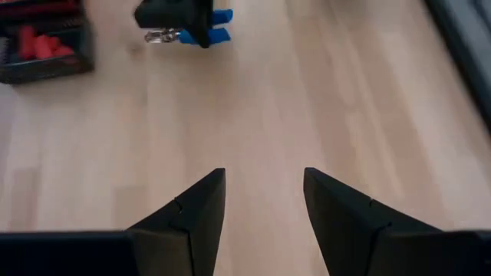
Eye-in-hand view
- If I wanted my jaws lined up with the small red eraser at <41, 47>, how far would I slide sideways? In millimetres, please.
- 314 mm to the left
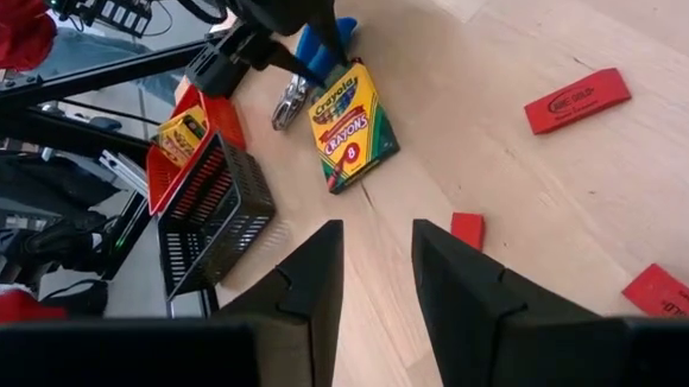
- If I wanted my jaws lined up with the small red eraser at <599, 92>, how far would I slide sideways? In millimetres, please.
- 128 mm to the right
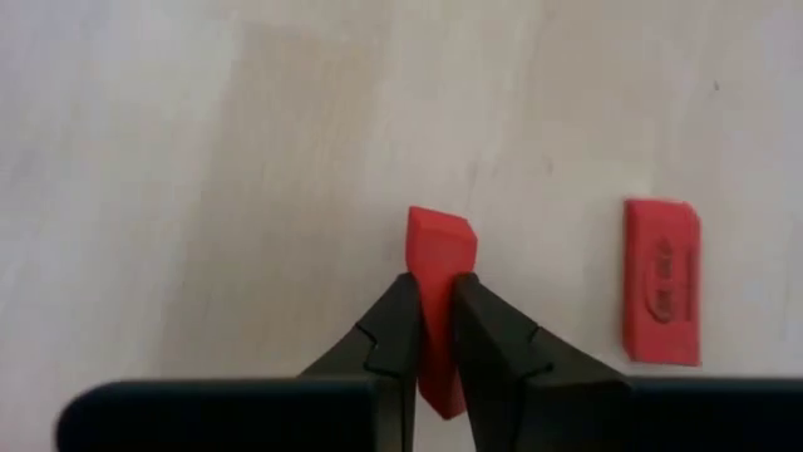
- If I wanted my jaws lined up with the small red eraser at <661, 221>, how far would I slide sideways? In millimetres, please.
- 68 mm to the right
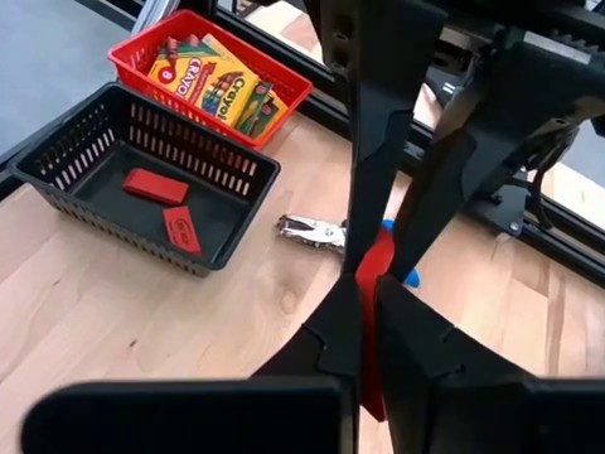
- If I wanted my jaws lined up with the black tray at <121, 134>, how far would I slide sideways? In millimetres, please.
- 196 mm to the left
